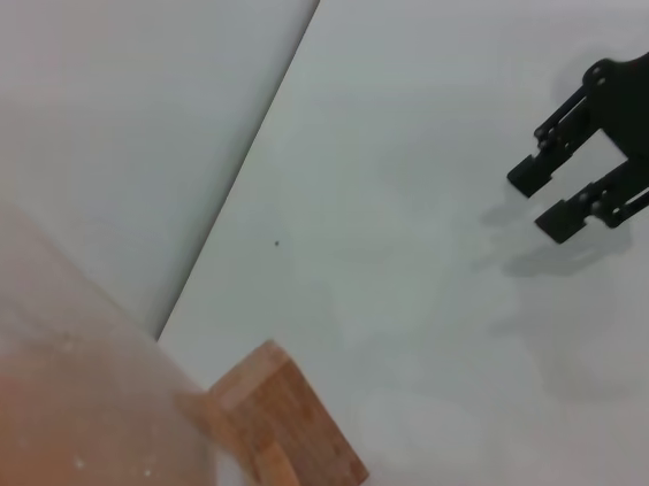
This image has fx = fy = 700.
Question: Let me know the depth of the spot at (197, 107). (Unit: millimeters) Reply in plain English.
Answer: The z-distance from the camera to the spot at (197, 107) is 491 mm.

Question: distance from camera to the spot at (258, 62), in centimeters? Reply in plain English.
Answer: The distance from the camera to the spot at (258, 62) is 55 cm.

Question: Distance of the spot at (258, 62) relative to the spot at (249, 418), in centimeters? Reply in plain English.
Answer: The distance from the spot at (249, 418) to the spot at (258, 62) is 36 cm.

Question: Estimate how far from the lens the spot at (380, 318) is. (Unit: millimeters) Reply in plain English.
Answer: From where the picture was taken, the spot at (380, 318) is about 418 mm away.

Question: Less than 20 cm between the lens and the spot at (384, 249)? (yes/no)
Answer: no

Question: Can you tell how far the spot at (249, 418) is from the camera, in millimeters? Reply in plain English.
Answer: The range from the camera to the spot at (249, 418) is 263 mm.

